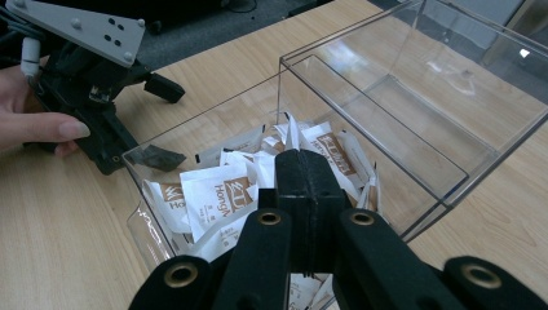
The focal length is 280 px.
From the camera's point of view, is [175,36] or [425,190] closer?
[425,190]

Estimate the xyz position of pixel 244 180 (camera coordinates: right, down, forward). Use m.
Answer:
(-0.022, 0.019, 0.213)

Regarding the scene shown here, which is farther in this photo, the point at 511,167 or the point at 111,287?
the point at 511,167

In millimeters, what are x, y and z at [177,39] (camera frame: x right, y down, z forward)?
(-451, -543, 1318)

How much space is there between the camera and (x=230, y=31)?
1.36 metres

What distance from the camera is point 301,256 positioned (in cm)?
8.3

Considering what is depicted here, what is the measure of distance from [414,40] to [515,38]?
96 mm

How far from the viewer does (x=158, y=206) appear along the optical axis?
19.0 cm

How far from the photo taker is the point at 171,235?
0.18 m

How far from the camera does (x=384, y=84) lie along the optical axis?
1.189ft

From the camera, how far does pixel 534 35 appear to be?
1382 millimetres

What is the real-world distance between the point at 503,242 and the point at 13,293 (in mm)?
416

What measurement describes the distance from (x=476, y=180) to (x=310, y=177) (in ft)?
0.41

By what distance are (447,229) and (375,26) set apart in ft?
0.66

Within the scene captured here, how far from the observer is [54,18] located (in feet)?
0.59

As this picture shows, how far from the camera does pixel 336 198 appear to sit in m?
0.08

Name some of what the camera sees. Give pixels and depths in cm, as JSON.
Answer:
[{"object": "box", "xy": [415, 109], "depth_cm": 34.1}, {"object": "sachets", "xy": [222, 194], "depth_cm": 20.2}]

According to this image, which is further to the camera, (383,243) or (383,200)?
(383,200)
